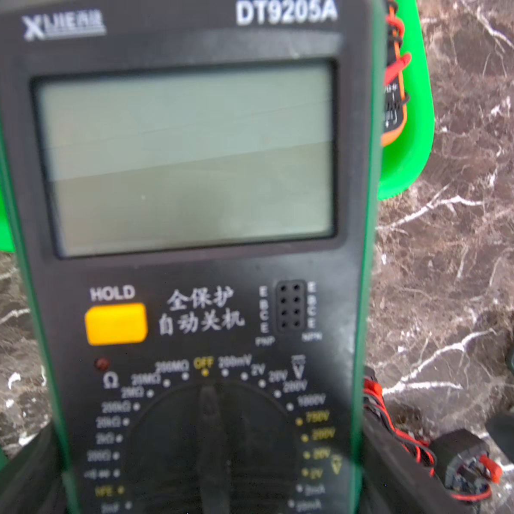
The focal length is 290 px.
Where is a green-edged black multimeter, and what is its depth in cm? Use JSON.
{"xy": [187, 122], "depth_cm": 5.6}
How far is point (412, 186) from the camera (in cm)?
35.4
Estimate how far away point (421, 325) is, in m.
0.35
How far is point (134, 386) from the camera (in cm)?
6.1
